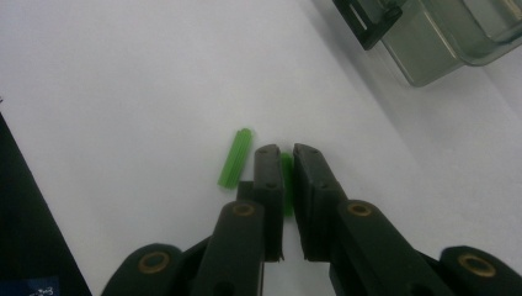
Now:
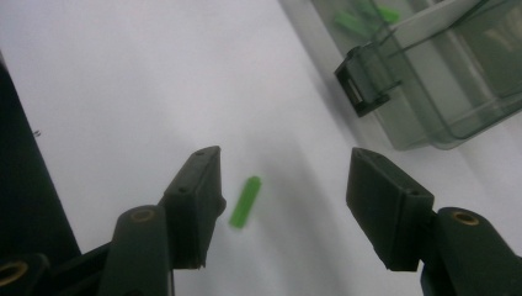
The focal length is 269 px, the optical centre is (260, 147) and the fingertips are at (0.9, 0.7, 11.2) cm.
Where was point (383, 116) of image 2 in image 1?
[394, 47]
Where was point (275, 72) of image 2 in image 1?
[261, 7]
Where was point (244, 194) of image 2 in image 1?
[233, 149]
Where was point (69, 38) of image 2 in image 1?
out of view
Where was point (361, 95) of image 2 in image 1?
[366, 20]
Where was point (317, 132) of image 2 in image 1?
[315, 73]
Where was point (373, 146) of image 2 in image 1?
[385, 85]
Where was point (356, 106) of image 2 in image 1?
[360, 36]
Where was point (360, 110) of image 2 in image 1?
[365, 39]
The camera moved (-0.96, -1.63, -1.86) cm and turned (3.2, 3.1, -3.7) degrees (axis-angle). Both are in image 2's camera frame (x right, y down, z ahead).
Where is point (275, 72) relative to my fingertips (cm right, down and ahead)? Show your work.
Same point in image 1: (261, 7)
Lens distortion: small
Corrected for the turn = (261, 7) rotated by (-3.2, -3.1, 3.7) degrees = (255, 25)
Disparity in y = 25 − 72 = -47 px
Pixels from centre = 25 − 147 = -122 px
Depth = (focal length × move down − pixels from centre × move ahead) ÷ disparity = (269 × (-1.63) − (-122) × (-1.86)) ÷ (-47) = (-438.47 − 226.92) ÷ (-47) = -665.39 ÷ (-47) = 14.2 cm
Right of the camera = (x − centre x) × depth ÷ focal length = (275 − 260) × 14.2 ÷ 269 = 0.8 cm
Down from the camera = (y − centre y) × depth ÷ focal length = (72 − 147) × 14.2 ÷ 269 = -4.0 cm
From the fingertips = (right, down, depth) − fingertips = (0.8, -4.0, 14.2) − (0.9, 0.7, 11.2) = (-0.1, -4.7, 3.0) cm
Between the fingers? no
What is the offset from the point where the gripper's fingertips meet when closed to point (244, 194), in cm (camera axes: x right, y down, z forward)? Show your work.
Same point in image 1: (233, 149)
Lens distortion: small
Corrected for the turn = (233, 149) rotated by (-3.2, -3.1, 3.7) degrees = (218, 162)
Disparity in y = 162 − 194 = -32 px
Pixels from centre = 162 − 147 = 15 px
Depth = (focal length × move down − pixels from centre × move ahead) ÷ disparity = (269 × (-1.63) − 15 × (-1.86)) ÷ (-32) = (-438.47 − (-27.9)) ÷ (-32) = -410.57 ÷ (-32) = 12.8 cm
Right of the camera = (x − centre x) × depth ÷ focal length = (244 − 260) × 12.8 ÷ 269 = -0.8 cm
Down from the camera = (y − centre y) × depth ÷ focal length = (194 − 147) × 12.8 ÷ 269 = 2.2 cm
From the fingertips = (right, down, depth) − fingertips = (-0.8, 2.2, 12.8) − (0.9, 0.7, 11.2) = (-1.7, 1.5, 1.6) cm
Between the fingers? no
